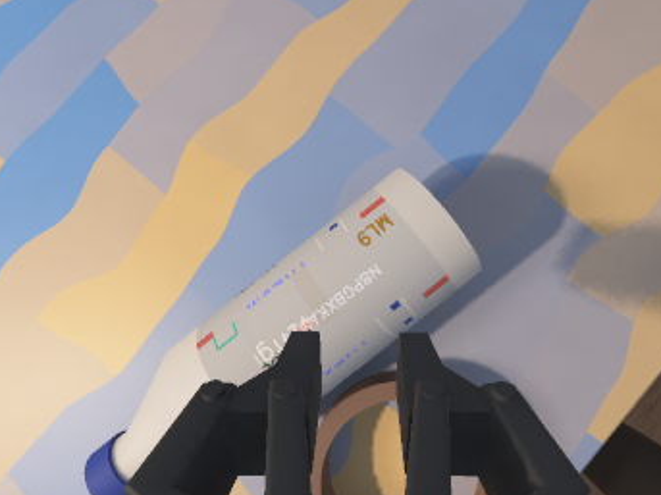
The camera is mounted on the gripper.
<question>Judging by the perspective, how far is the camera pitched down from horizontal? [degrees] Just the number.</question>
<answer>80</answer>
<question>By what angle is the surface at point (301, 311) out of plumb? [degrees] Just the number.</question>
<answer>83</answer>
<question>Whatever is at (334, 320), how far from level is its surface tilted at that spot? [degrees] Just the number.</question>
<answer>14</answer>
